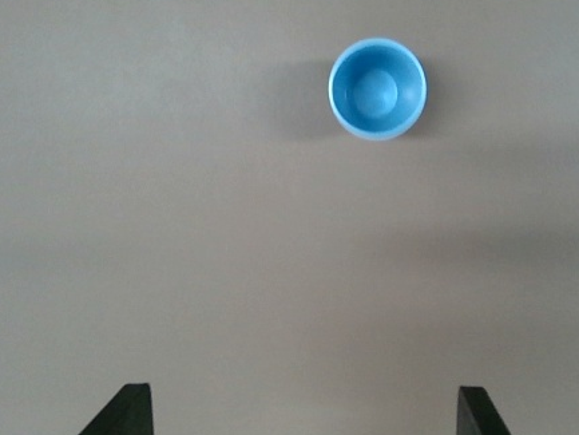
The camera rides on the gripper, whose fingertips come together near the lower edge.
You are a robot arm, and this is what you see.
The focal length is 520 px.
The distance from the gripper fingertips to the blue cup is what in centimeters? Round it. 40
